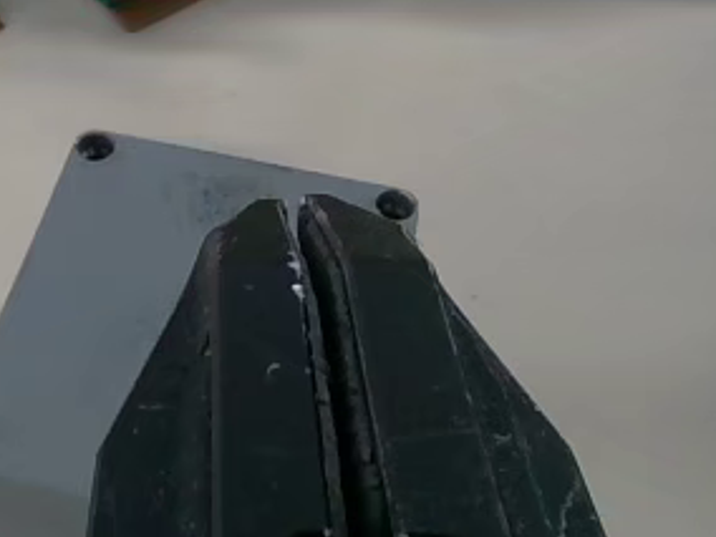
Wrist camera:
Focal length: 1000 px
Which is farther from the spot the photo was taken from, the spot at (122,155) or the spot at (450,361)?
The spot at (122,155)
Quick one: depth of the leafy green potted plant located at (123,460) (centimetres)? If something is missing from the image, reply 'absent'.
absent
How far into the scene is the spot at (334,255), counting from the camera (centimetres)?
7.9 centimeters
